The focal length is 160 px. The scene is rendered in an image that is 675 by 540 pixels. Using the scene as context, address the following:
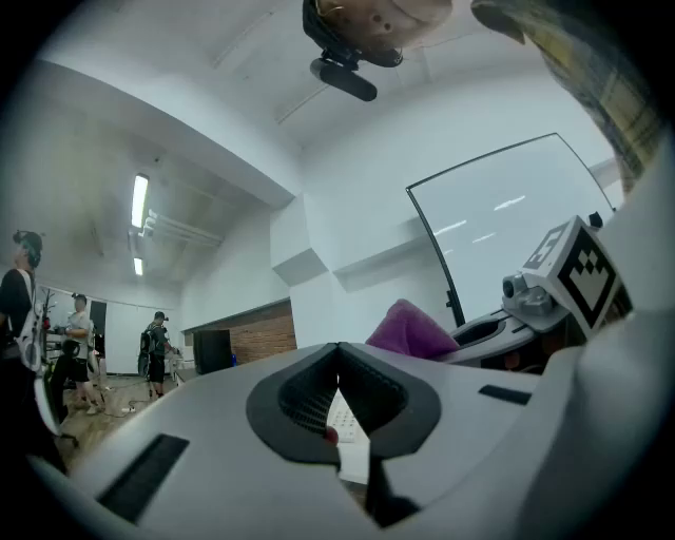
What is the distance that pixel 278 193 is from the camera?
3.860ft

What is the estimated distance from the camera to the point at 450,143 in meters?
0.846

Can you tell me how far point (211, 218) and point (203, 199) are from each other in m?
0.456

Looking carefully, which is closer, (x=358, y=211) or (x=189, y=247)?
(x=358, y=211)

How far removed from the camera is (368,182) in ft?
3.695

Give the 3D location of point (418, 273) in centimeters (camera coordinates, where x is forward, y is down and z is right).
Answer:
(95.8, 4.2, 51.9)

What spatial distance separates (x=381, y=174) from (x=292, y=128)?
1.291 meters

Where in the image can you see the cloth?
(411, 330)

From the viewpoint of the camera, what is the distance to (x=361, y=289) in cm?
114.0

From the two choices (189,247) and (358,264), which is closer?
(358,264)

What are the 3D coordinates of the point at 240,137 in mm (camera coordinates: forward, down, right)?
(843, -929, -689)

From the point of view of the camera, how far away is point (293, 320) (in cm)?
118.5

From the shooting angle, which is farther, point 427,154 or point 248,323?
point 248,323

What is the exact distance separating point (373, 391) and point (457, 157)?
137.3 cm

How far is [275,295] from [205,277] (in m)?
2.492

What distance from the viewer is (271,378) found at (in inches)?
2.43

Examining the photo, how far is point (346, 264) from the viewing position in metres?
1.073

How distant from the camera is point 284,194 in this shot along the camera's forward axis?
120.2cm
